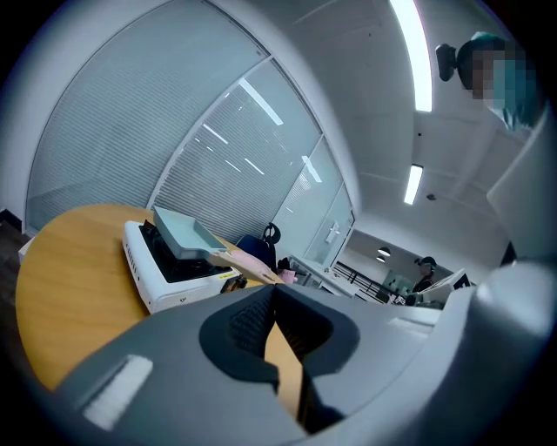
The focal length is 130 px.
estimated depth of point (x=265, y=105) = 37 inches.
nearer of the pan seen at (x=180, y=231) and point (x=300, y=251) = The pan seen at (x=180, y=231).
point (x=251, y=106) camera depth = 34 inches.
